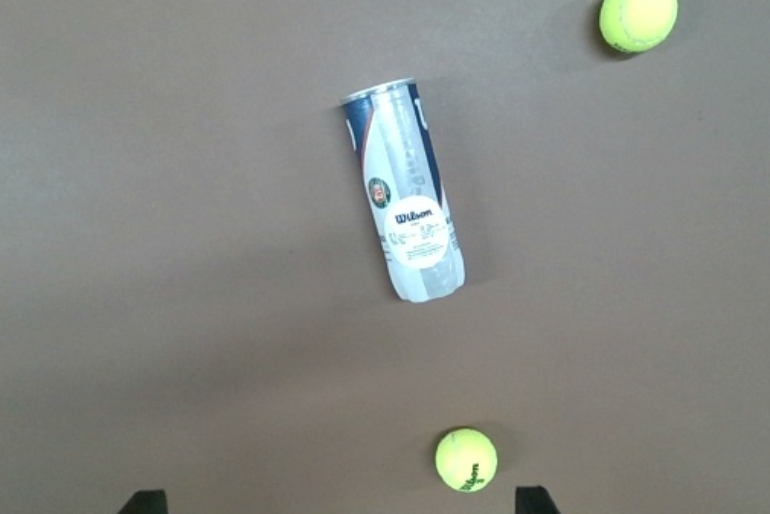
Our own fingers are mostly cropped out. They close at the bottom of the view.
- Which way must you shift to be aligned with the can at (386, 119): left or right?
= right
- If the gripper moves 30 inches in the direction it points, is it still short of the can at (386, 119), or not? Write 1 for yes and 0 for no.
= 0
